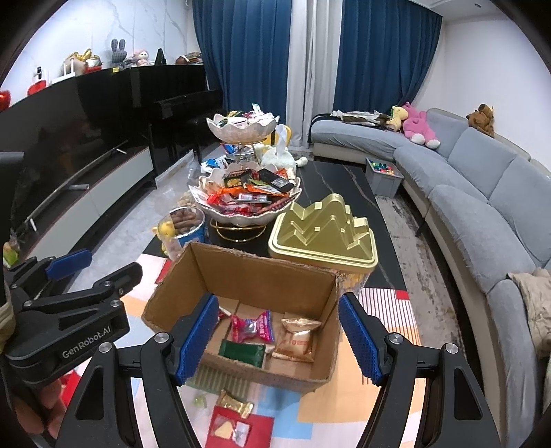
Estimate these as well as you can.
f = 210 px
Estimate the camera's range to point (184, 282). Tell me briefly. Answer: Around 30.9 cm.
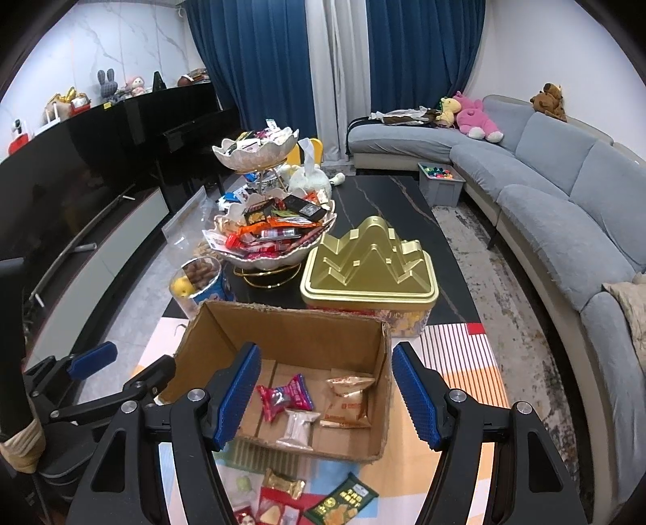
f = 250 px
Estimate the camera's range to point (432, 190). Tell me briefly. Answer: Around 144.6 cm.
